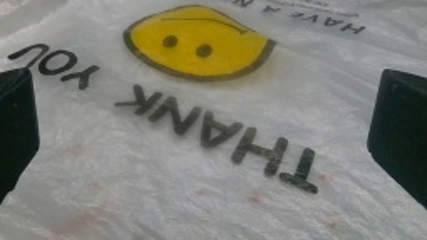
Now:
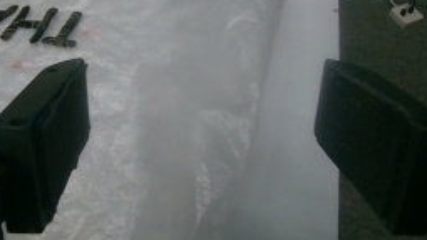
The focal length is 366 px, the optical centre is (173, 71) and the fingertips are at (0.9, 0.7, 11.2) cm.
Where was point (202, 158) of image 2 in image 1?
out of view
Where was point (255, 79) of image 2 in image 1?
out of view
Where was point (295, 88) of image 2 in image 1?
out of view
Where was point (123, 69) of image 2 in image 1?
[380, 239]
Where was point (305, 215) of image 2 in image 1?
out of view
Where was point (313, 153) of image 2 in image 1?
out of view
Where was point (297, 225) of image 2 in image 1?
out of view
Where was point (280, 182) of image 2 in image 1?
out of view
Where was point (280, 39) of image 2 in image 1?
out of view
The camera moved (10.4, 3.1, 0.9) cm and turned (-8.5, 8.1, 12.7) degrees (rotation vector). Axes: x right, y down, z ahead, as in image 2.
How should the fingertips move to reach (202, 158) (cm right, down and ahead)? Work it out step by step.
Same point in image 1: out of view, so can't triangulate
Depth by eye ≈ 14.0 cm
Right of the camera = (x - centre x) * depth / focal length = (202 - 173) * 14.0 / 366 = 1.1 cm
Down from the camera = (y - centre y) * depth / focal length = (158 - 71) * 14.0 / 366 = 3.3 cm
From the fingertips = (right, down, depth) - fingertips = (1.1, 3.3, 14.0) - (0.9, 0.7, 11.2) = (0.2, 2.6, 2.8) cm
Between the fingers? no
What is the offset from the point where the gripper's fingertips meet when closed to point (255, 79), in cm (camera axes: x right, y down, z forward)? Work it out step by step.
Same point in image 1: out of view, so can't triangulate
Depth by eye ≈ 16.9 cm
Right of the camera = (x - centre x) * depth / focal length = (255 - 173) * 16.9 / 366 = 3.8 cm
Down from the camera = (y - centre y) * depth / focal length = (79 - 71) * 16.9 / 366 = 0.4 cm
From the fingertips = (right, down, depth) - fingertips = (3.8, 0.4, 16.9) - (0.9, 0.7, 11.2) = (2.9, -0.3, 5.7) cm
Between the fingers? no
